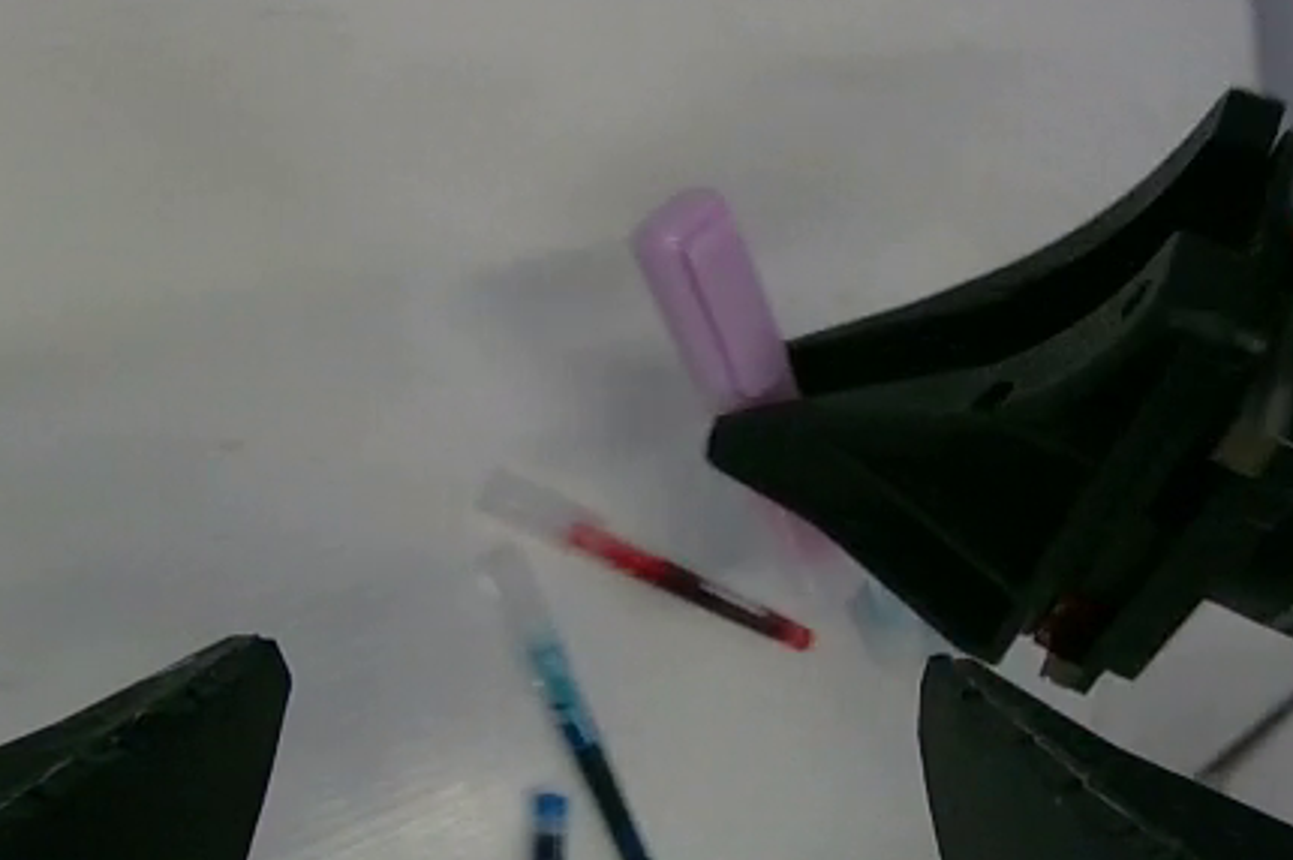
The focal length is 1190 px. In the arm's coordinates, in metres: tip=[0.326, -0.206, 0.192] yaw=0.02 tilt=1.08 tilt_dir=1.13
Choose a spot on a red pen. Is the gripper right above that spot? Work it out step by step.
Red pen: at (524, 503)
Spot straight below the gripper: (153, 624)
Error right in the image ≈ 0.106 m
Error up in the image ≈ 0.034 m
Image right, in the arm's axes = (cos(yaw), sin(yaw)) = (cos(0.02), sin(0.02)) = (1.000, 0.020)
Image up, in the arm's axes = (-sin(yaw), cos(yaw)) = (-0.020, 1.000)
Move = error right × image right + error up × image up = 0.106 × (1.000, 0.020) + 0.034 × (-0.020, 1.000) = (0.105, 0.036) m
Target = tip + move = (0.326, -0.206) + (0.105, 0.036) = (0.431, -0.170) m
Distance to move = √(0.105² + 0.036²) = 0.111 m
Lined up (within 0.02 m)? 0.111 ≥ 0.02, so no
